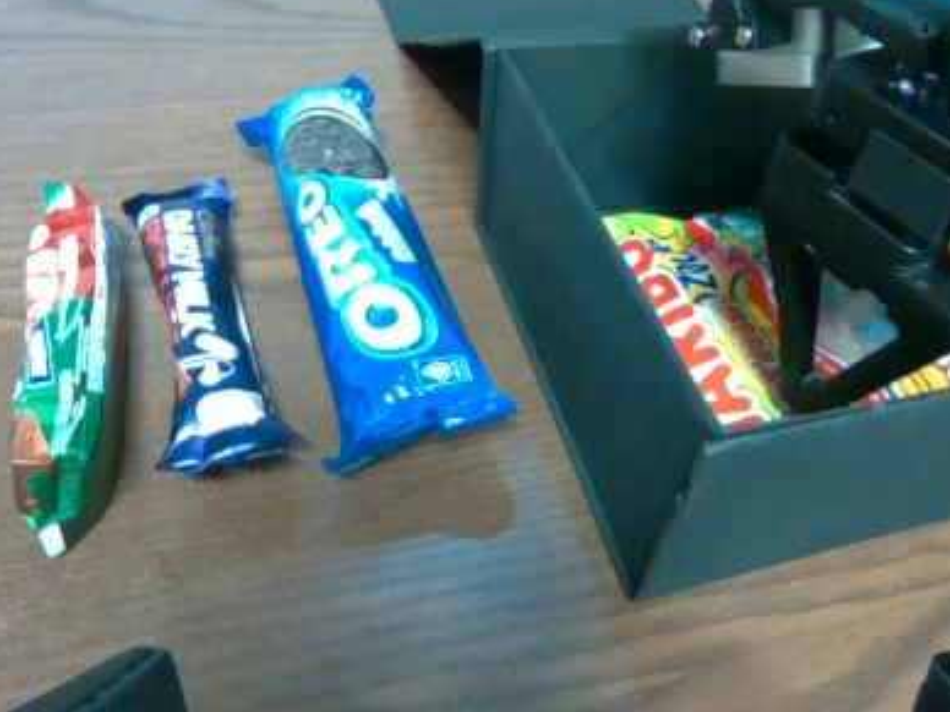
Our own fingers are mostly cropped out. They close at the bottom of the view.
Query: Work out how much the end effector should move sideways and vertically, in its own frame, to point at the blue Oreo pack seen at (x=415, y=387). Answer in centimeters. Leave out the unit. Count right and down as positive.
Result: (-3.7, 2.5)
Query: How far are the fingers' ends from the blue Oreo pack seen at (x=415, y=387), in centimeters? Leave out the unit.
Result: 15.2
